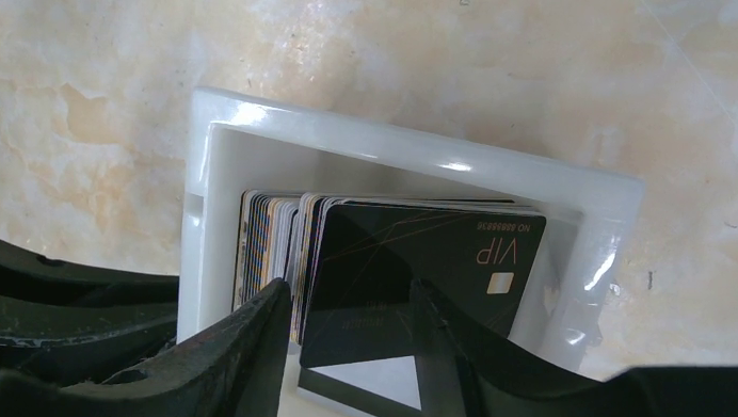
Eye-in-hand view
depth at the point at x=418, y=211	6 in
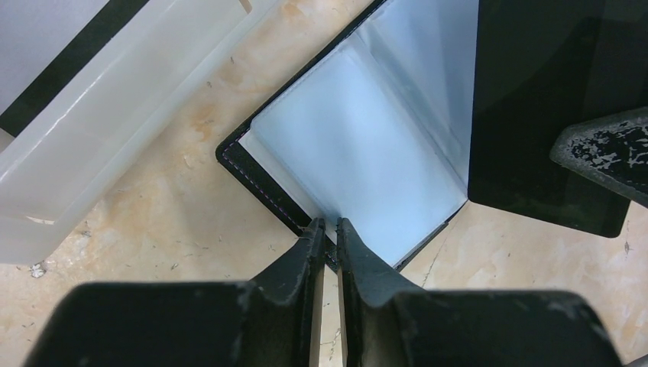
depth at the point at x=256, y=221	6 in
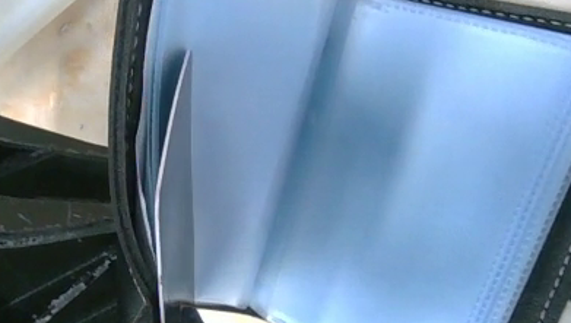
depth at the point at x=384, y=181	7 in
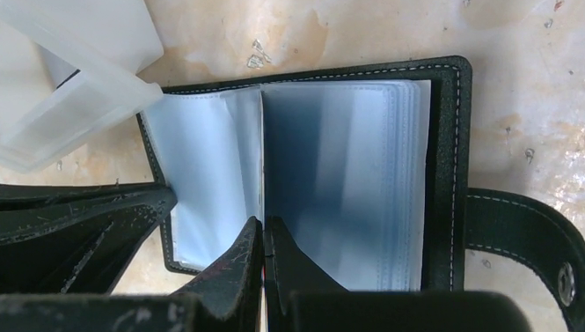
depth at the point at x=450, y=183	5 in
